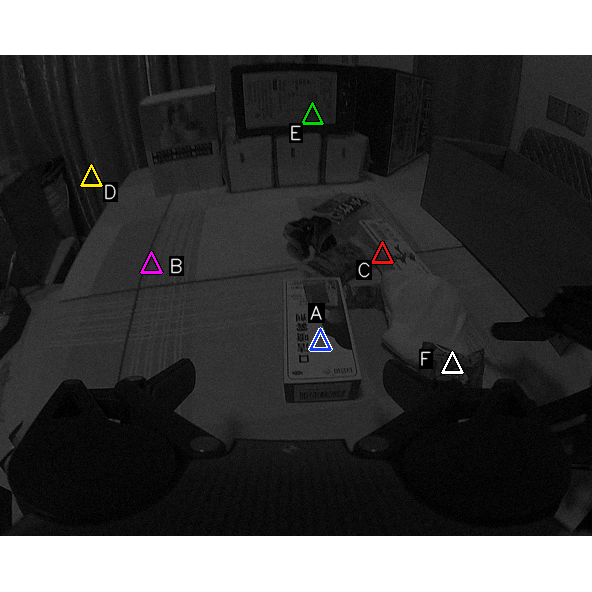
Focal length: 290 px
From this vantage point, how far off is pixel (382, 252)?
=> around 32.0 cm
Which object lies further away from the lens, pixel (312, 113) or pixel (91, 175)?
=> pixel (91, 175)
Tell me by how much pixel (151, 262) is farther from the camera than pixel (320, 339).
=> around 11.9 cm
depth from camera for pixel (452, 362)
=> around 21.2 cm
